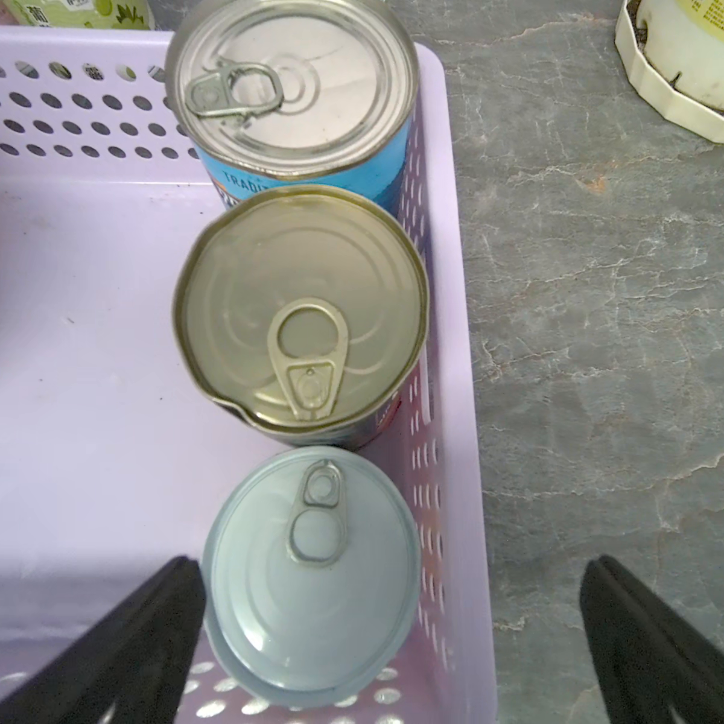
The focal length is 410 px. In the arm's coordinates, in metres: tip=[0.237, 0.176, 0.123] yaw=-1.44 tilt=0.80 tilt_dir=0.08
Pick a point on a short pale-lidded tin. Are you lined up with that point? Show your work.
Short pale-lidded tin: at (315, 577)
Spot straight below the gripper: (383, 559)
Gap right in the picture ≈ -0.023 m
Gap up in the picture ≈ -0.006 m
Picture right, in the arm's axes = (cos(yaw), sin(yaw)) = (cos(-1.44), sin(-1.44)) = (0.130, -0.991)
Picture up, in the arm's axes = (-sin(yaw), cos(yaw)) = (0.991, 0.130)
Move = gap right × picture right + gap up × picture up = -0.023 × (0.130, -0.991) + (-0.006) × (0.991, 0.130) = (-0.009, 0.022) m
New position = tip + move = (0.237, 0.176) + (-0.009, 0.022) = (0.228, 0.198) m
Length of the move = √((-0.009)² + 0.022²) = 0.024 m
Lined up (within 0.02 m)? 0.024 ≥ 0.02, so no
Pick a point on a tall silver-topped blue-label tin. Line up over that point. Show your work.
Tall silver-topped blue-label tin: at (295, 88)
Spot straight below the gripper: (383, 559)
Gap right in the picture ≈ -0.035 m
Gap up in the picture ≈ 0.142 m
Picture right, in the arm's axes = (cos(yaw), sin(yaw)) = (cos(-1.44), sin(-1.44)) = (0.130, -0.991)
Picture up, in the arm's axes = (-sin(yaw), cos(yaw)) = (0.991, 0.130)
Move = gap right × picture right + gap up × picture up = -0.035 × (0.130, -0.991) + 0.142 × (0.991, 0.130) = (0.136, 0.053) m
New position = tip + move = (0.237, 0.176) + (0.136, 0.053) = (0.373, 0.229) m
Length of the move = √(0.136² + 0.053²) = 0.146 m
Lined up already (within 0.02 m)? 0.146 ≥ 0.02, so no
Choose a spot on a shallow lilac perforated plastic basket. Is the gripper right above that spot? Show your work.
Shallow lilac perforated plastic basket: at (88, 502)
Spot straight below the gripper: (383, 559)
Gap right in the picture ≈ -0.140 m
Gap up in the picture ≈ 0.015 m
Picture right, in the arm's axes = (cos(yaw), sin(yaw)) = (cos(-1.44), sin(-1.44)) = (0.130, -0.991)
Picture up, in the arm's axes = (-sin(yaw), cos(yaw)) = (0.991, 0.130)
Move = gap right × picture right + gap up × picture up = -0.140 × (0.130, -0.991) + 0.015 × (0.991, 0.130) = (-0.003, 0.141) m
New position = tip + move = (0.237, 0.176) + (-0.003, 0.141) = (0.234, 0.317) m
Length of the move = √((-0.003)² + 0.141²) = 0.141 m
Lined up (within 0.02 m)? 0.141 ≥ 0.02, so no
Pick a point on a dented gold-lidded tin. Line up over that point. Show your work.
Dented gold-lidded tin: at (302, 312)
Spot straight below the gripper: (383, 559)
Gap right in the picture ≈ -0.027 m
Gap up in the picture ≈ 0.065 m
Picture right, in the arm's axes = (cos(yaw), sin(yaw)) = (cos(-1.44), sin(-1.44)) = (0.130, -0.991)
Picture up, in the arm's axes = (-sin(yaw), cos(yaw)) = (0.991, 0.130)
Move = gap right × picture right + gap up × picture up = -0.027 × (0.130, -0.991) + 0.065 × (0.991, 0.130) = (0.061, 0.035) m
New position = tip + move = (0.237, 0.176) + (0.061, 0.035) = (0.298, 0.211) m
Length of the move = √(0.061² + 0.035²) = 0.070 m
Lined up already (within 0.02 m)? 0.070 ≥ 0.02, so no
